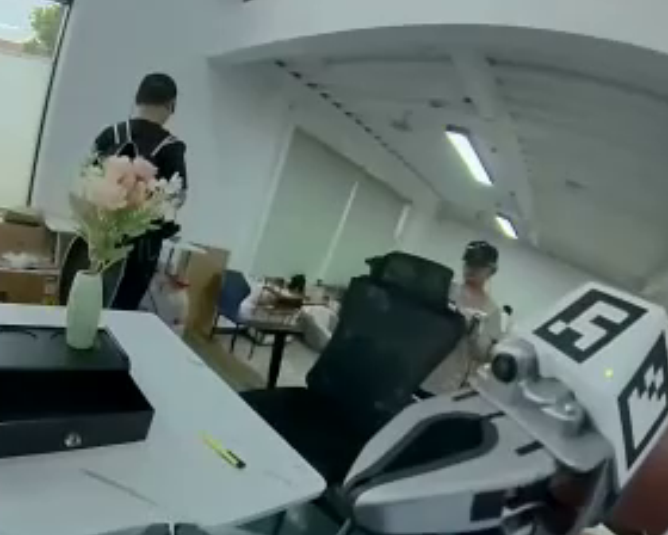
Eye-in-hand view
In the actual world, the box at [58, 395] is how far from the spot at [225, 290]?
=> distance from the box at [58, 395] to the spot at [225, 290] is roughly 3.38 meters
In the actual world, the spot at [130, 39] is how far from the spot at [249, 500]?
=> distance from the spot at [130, 39] to the spot at [249, 500] is roughly 3.26 meters
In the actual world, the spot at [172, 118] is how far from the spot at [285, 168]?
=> distance from the spot at [172, 118] to the spot at [285, 168] is roughly 1.45 meters
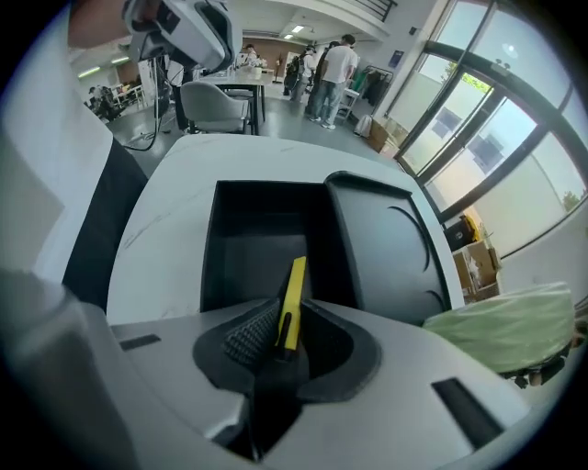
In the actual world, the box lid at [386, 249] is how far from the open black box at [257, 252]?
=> distance from the box lid at [386, 249] to the open black box at [257, 252] is roughly 0.13 meters
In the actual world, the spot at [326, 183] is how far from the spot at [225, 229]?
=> distance from the spot at [326, 183] to the spot at [225, 229] is roughly 0.12 meters
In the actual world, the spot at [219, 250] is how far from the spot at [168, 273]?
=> distance from the spot at [219, 250] to the spot at [168, 273] is roughly 0.07 meters
